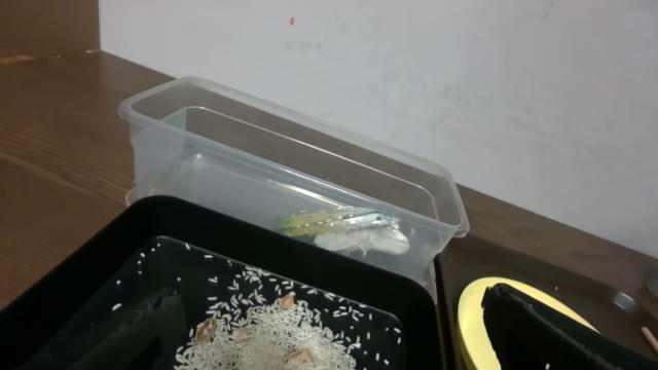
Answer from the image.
Query: which one closer to camera, the spot at (435, 225) or the spot at (607, 73)?
Result: The spot at (435, 225) is closest.
Query: which one closer to camera, the spot at (182, 163) or the spot at (391, 85)?
Result: The spot at (182, 163) is closest.
Query: which one closer to camera, the spot at (21, 133) or the spot at (204, 221)?
Result: The spot at (204, 221) is closest.
